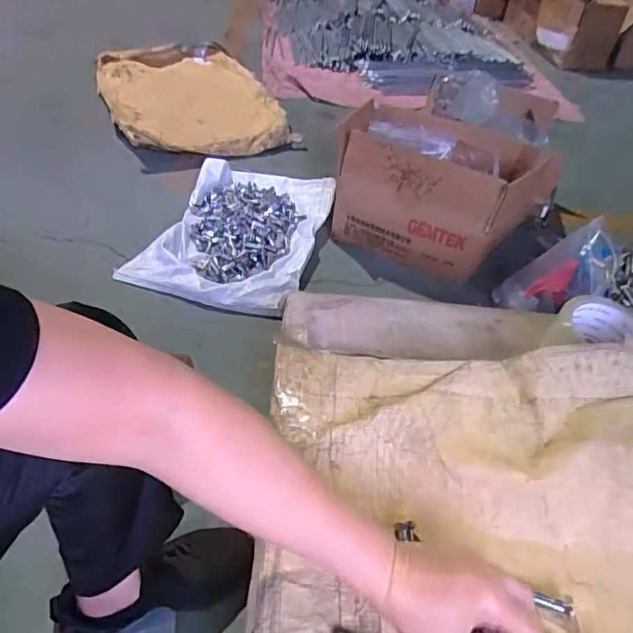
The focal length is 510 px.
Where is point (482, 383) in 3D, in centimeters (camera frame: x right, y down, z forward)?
(16.7, 6.7, 51.3)

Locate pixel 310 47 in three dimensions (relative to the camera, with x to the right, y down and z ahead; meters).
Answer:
(-0.028, -1.271, 2.413)

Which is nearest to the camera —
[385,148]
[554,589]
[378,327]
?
[554,589]

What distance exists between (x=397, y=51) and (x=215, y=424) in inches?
92.88

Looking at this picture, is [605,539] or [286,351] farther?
[286,351]

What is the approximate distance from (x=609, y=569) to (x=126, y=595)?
48.9cm

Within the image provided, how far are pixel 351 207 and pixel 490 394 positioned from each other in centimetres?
74.8

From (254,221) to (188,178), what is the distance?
358 mm

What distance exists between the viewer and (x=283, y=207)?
1.324 meters

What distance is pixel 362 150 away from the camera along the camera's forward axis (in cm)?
109.1

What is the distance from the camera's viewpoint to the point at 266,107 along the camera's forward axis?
1.765 m

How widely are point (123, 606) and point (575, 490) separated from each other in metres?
0.491

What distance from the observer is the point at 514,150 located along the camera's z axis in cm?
116.8

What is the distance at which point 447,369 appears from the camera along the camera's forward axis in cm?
52.1

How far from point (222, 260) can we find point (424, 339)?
643 millimetres

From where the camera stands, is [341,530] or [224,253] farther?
[224,253]

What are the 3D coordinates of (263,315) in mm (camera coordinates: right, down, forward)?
(-108, -2, 1049)

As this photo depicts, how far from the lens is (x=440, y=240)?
111.3 cm

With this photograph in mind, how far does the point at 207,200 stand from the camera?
130.9 centimetres

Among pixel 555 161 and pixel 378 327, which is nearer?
pixel 378 327

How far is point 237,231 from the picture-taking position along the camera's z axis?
1.202 meters

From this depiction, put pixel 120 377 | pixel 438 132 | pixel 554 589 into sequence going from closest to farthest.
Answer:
pixel 120 377 < pixel 554 589 < pixel 438 132

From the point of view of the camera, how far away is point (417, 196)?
1.068m
